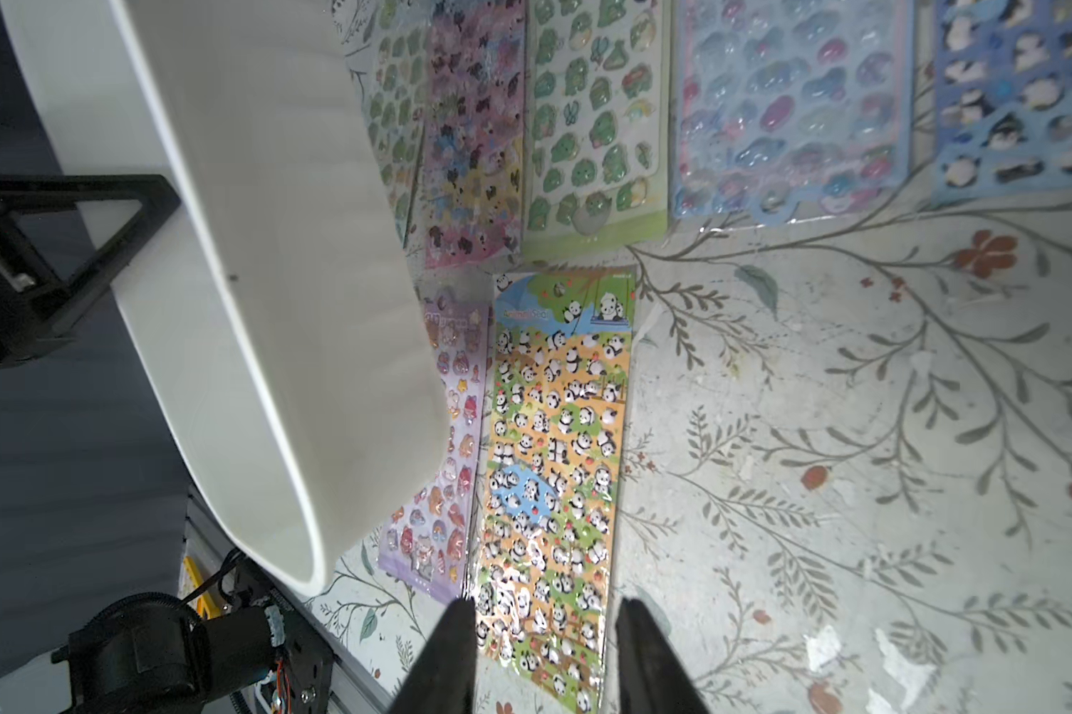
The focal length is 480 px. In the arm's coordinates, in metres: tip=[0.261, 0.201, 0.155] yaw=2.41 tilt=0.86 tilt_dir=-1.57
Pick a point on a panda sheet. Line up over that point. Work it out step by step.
Panda sheet: at (565, 316)
Spot straight below the gripper: (754, 520)
Offset right in the picture ~ -0.098 m
Offset up in the picture ~ 0.095 m
Picture right, in the arm's axes = (cos(yaw), sin(yaw)) = (cos(2.41), sin(2.41)) = (-0.744, 0.668)
Picture up, in the arm's axes = (-sin(yaw), cos(yaw)) = (-0.668, -0.744)
Move = offset right * picture right + offset up * picture up = -0.098 * (-0.744, 0.668) + 0.095 * (-0.668, -0.744) = (0.009, -0.136) m
Target = tip + move = (0.261, 0.201) + (0.009, -0.136) = (0.270, 0.065) m
Distance to move = sqrt(0.009**2 + (-0.136)**2) = 0.136 m
Lined up to begin with (within 0.02 m)? 0.136 >= 0.02, so no
